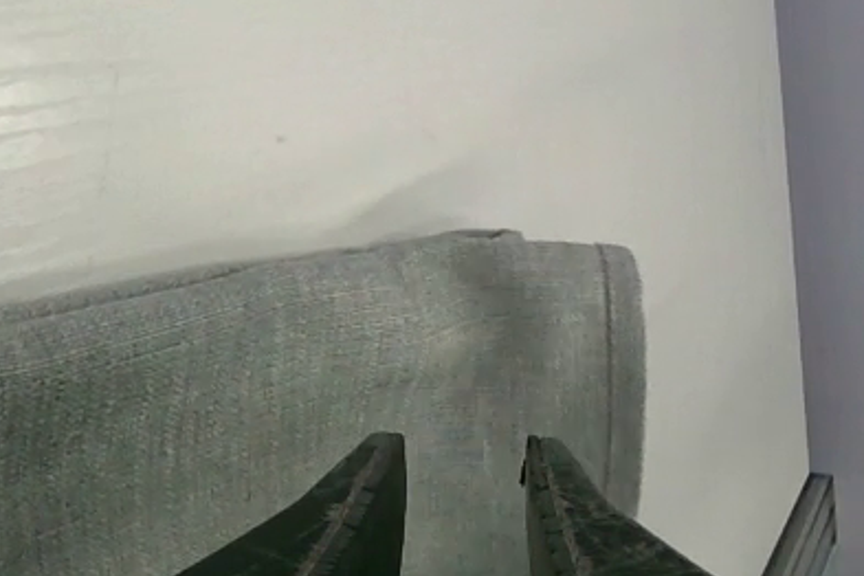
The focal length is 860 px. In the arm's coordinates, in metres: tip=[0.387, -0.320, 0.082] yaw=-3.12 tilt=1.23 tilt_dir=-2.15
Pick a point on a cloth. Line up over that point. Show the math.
Cloth: at (117, 410)
Going straight down, the gripper lands at: (216, 432)
Error right in the image ≈ -0.023 m
Error up in the image ≈ 0.005 m
Image right, in the arm's axes = (cos(yaw), sin(yaw)) = (cos(-3.12), sin(-3.12)) = (-1.000, -0.022)
Image up, in the arm's axes = (-sin(yaw), cos(yaw)) = (0.022, -1.000)
Move = error right * image right + error up * image up = -0.023 * (-1.000, -0.022) + 0.005 * (0.022, -1.000) = (0.023, -0.004) m
Target = tip + move = (0.387, -0.320) + (0.023, -0.004) = (0.410, -0.324) m
Length of the move = sqrt(0.023^2 + (-0.004)^2) = 0.023 m
Already lined up (within 0.02 m)? 0.023 >= 0.02, so no
